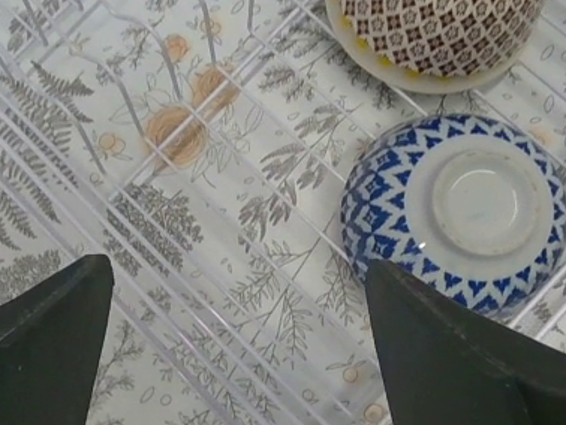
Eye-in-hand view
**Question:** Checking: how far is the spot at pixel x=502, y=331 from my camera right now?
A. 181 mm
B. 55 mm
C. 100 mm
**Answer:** C

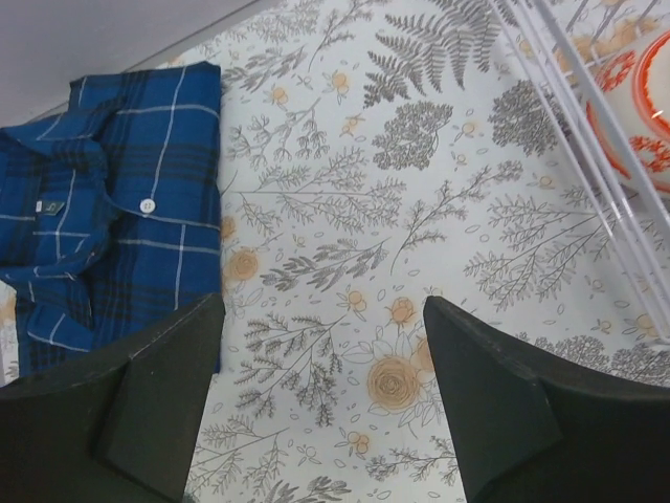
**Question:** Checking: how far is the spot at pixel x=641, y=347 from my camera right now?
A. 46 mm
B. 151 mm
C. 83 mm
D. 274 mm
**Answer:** D

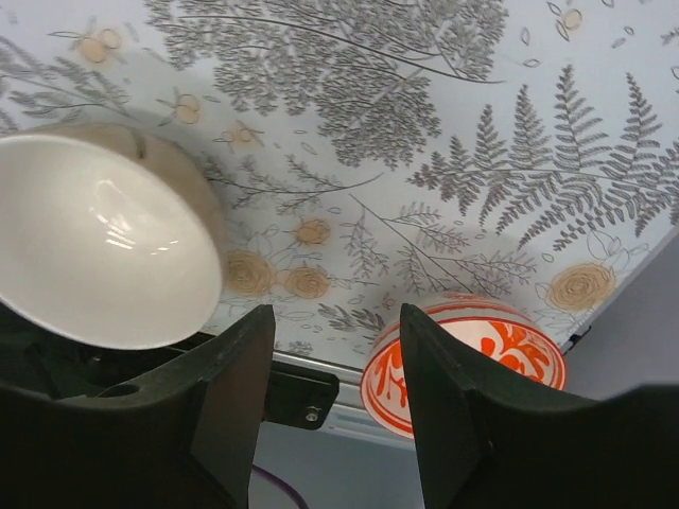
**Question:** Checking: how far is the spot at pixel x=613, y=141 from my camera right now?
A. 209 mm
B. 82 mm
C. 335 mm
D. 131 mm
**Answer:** A

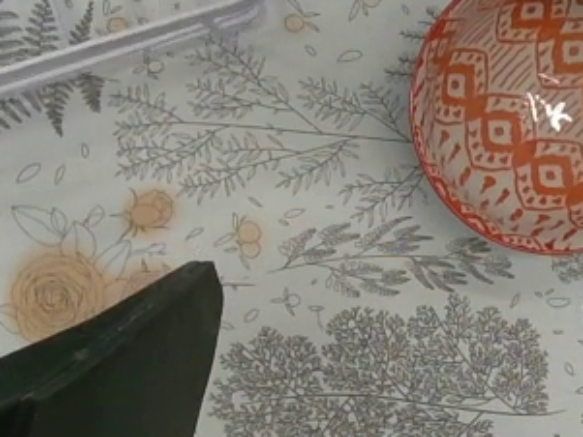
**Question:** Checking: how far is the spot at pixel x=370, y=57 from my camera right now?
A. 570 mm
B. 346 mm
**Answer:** B

